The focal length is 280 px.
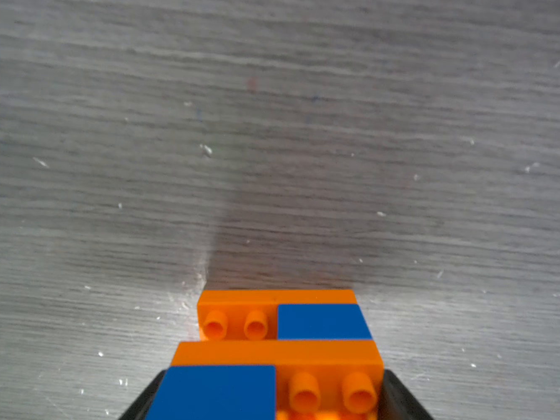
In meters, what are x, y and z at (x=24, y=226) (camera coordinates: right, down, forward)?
(-0.101, 0.006, 0.113)

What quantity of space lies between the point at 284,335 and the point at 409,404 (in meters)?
0.038

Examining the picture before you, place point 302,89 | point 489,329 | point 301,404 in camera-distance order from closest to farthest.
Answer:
point 301,404 < point 302,89 < point 489,329

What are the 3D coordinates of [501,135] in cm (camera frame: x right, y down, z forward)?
(7.6, -2.4, 9.6)

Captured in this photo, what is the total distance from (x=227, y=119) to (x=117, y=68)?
0.038 m

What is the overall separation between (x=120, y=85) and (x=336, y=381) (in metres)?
0.110

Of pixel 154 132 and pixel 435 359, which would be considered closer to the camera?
pixel 154 132

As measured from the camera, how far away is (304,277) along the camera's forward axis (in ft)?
0.377

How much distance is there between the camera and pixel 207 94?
0.097 m

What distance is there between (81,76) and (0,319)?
11.0 cm

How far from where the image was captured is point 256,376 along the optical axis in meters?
0.073

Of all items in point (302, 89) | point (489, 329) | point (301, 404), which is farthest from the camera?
point (489, 329)

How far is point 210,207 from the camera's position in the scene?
10.8 centimetres

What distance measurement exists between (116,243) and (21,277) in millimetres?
46

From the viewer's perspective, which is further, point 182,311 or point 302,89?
point 182,311

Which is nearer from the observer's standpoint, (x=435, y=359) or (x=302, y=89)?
(x=302, y=89)

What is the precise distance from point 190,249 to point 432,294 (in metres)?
0.101

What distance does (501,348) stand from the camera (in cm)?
12.1

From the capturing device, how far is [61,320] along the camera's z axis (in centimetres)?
12.6

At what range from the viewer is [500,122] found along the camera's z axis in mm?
95

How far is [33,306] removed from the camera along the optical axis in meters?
0.124

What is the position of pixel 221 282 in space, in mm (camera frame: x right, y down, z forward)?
(-24, 28, 117)

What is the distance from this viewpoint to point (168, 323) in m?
0.124
